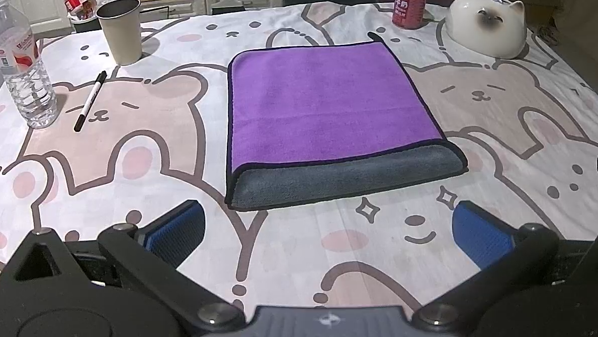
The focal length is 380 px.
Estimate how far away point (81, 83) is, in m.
0.548
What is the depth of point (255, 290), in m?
0.330
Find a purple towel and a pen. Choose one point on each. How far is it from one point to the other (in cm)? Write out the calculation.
Purple towel: pixel (303, 106), depth ≈ 53.7 cm
Pen: pixel (101, 77), depth ≈ 55.7 cm
Gap in the image plane ≈ 35.6 cm
Depth gap = 55.7 − 53.7 = 2.0 cm
Straight-line distance = √(gap in the image plane² + depth gap²) = √(35.6² + 2.0²) = 35.7 cm
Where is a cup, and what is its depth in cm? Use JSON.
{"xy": [118, 15], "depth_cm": 58.2}
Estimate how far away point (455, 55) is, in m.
0.692
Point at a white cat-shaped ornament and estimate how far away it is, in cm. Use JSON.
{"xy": [484, 22], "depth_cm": 67.0}
